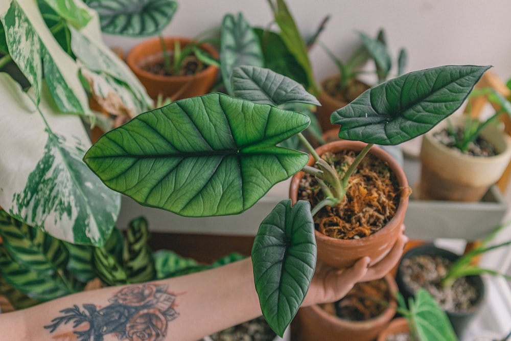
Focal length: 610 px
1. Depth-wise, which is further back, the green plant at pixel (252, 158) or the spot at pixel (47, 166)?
the spot at pixel (47, 166)
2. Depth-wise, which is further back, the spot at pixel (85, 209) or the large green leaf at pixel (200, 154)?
the spot at pixel (85, 209)
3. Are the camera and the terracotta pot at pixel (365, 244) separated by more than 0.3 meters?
yes
